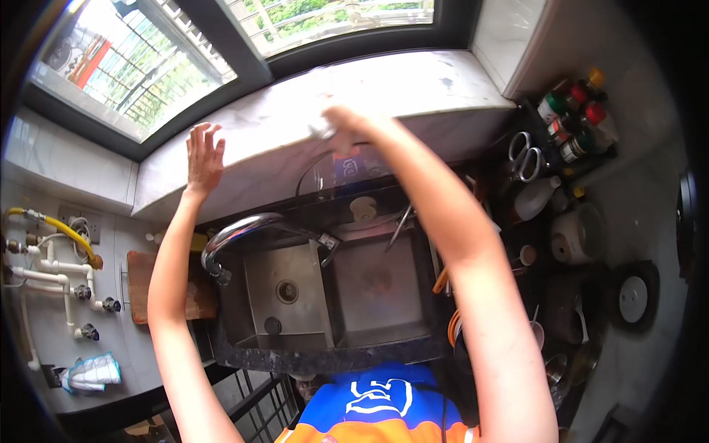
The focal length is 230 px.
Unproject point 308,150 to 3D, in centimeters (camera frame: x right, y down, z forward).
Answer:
(-7.9, -15.3, 44.2)

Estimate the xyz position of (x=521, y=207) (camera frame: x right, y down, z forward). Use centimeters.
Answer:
(44.2, -4.5, 45.3)

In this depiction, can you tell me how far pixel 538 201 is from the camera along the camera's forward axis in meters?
0.403

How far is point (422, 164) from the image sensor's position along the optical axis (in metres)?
0.255

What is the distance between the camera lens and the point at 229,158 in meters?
0.390

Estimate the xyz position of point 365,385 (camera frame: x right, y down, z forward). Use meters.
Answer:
(0.035, 0.297, 0.347)

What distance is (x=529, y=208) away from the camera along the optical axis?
1.385 ft

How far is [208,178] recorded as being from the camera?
35.2 centimetres

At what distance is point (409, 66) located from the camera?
1.176 ft

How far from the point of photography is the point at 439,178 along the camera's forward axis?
0.244 meters

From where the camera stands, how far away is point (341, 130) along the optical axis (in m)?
0.346

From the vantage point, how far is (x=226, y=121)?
413 millimetres

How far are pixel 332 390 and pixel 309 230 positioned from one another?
0.446 meters
